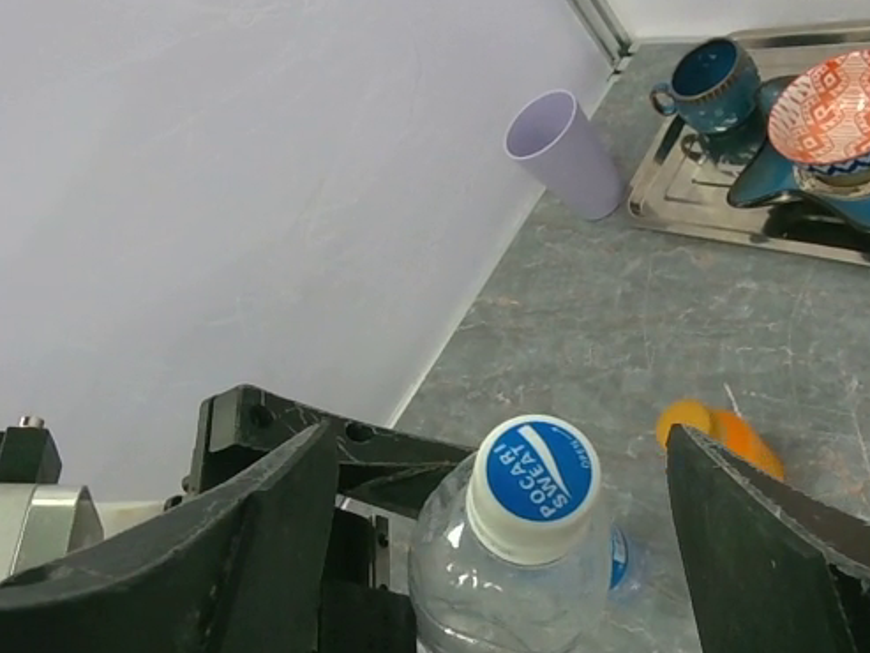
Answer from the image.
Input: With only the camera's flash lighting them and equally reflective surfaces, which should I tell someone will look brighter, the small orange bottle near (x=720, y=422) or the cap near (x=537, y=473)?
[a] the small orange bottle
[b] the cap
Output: b
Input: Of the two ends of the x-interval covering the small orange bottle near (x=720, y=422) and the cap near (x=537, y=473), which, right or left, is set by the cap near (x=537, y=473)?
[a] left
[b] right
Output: a
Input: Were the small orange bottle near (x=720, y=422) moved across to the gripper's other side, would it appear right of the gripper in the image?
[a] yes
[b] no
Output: b
